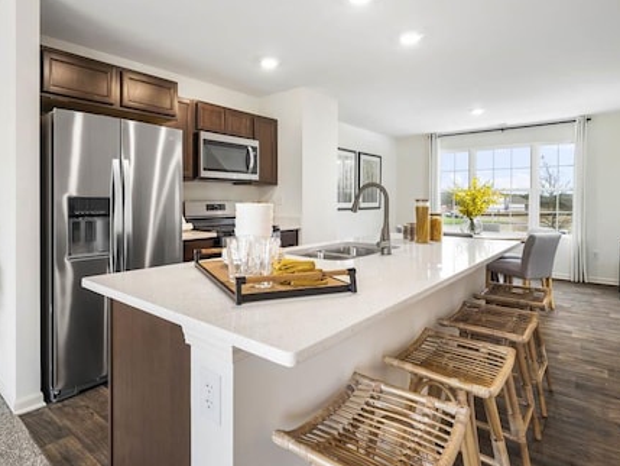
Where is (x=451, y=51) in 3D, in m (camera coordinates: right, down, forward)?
(1.11, -1.46, 3.09)

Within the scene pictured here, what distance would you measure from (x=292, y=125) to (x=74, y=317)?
2818mm

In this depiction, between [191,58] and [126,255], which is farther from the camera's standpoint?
[191,58]

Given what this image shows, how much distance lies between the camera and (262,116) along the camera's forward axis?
4143 millimetres

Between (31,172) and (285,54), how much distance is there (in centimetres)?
206

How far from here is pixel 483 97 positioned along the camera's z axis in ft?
14.9

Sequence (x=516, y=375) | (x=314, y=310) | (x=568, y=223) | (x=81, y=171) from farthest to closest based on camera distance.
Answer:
(x=568, y=223) → (x=516, y=375) → (x=81, y=171) → (x=314, y=310)

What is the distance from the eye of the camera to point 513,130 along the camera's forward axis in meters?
6.30

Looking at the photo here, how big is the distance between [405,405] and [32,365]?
2103mm

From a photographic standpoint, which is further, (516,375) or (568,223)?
(568,223)

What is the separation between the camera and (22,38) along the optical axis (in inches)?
75.2

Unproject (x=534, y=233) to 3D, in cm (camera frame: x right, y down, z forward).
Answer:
(227, -1, 422)

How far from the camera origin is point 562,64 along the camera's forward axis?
11.4 ft

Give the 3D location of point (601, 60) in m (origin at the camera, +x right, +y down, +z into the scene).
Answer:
(2.43, -1.47, 3.41)

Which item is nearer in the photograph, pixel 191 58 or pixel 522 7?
pixel 522 7

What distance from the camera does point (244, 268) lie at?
1.31 metres

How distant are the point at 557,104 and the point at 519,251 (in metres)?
1.94

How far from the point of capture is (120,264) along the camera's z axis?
2.43 m

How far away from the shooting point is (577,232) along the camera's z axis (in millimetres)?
5899

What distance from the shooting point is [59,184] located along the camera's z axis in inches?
83.6

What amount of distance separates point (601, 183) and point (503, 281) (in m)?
2.35

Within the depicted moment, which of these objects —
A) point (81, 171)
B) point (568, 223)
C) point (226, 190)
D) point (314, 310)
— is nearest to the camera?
point (314, 310)

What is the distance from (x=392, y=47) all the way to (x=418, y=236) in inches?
58.4
